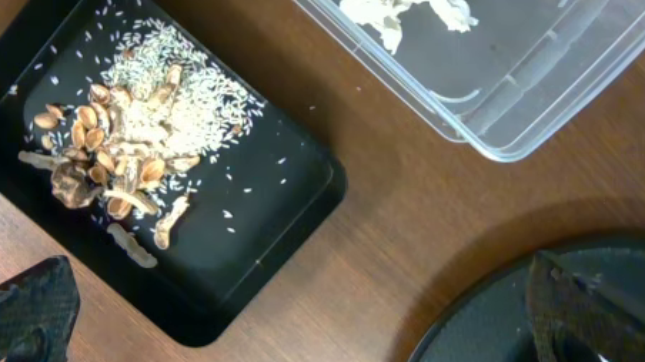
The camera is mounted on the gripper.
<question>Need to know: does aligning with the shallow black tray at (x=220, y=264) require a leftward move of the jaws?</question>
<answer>yep</answer>
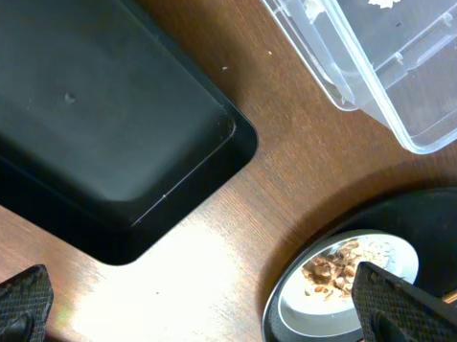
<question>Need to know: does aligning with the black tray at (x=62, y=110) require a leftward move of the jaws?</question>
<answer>yep</answer>
